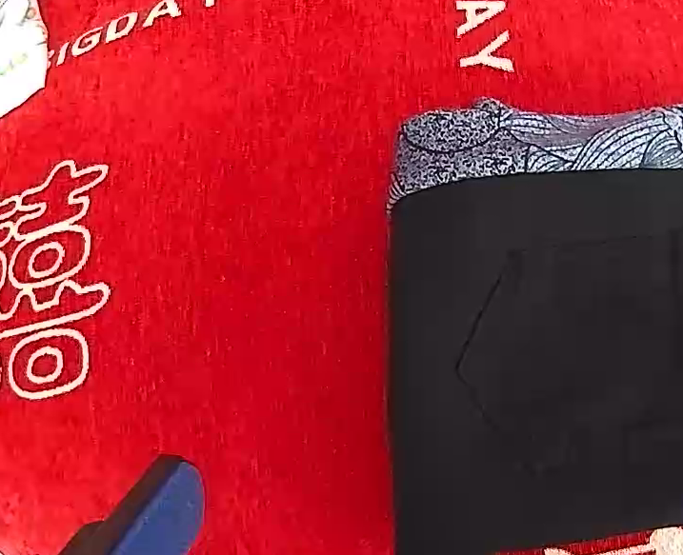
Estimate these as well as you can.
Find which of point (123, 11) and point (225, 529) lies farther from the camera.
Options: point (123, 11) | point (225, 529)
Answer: point (123, 11)
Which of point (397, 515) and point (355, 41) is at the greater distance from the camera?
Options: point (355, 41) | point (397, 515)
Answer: point (355, 41)
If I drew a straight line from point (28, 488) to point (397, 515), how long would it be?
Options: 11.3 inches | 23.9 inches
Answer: 11.3 inches
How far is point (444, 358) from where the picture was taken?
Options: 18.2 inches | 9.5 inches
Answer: 9.5 inches
